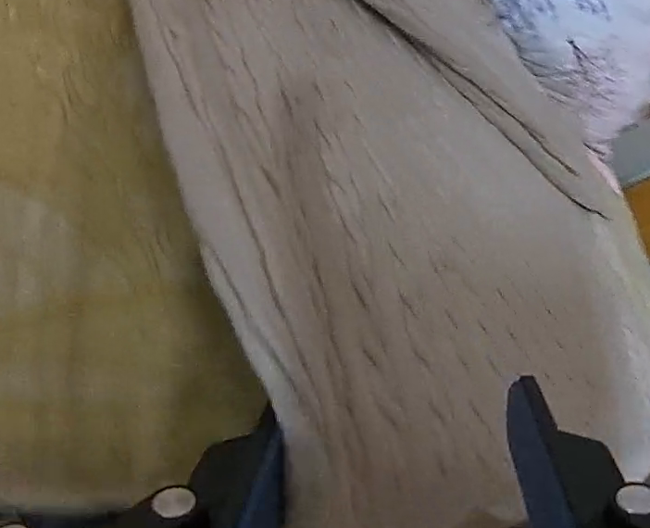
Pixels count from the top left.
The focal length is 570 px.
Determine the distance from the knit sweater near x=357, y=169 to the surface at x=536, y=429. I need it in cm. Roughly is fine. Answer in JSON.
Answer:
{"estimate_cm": 12}
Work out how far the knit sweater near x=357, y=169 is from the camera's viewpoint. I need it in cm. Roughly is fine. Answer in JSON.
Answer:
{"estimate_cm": 19}
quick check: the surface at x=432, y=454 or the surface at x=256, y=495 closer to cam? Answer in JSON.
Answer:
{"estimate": "surface at x=256, y=495"}
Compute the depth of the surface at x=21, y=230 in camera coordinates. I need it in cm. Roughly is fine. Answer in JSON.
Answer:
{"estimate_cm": 10}
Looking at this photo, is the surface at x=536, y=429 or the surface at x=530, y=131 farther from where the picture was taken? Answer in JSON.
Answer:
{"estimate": "surface at x=530, y=131"}
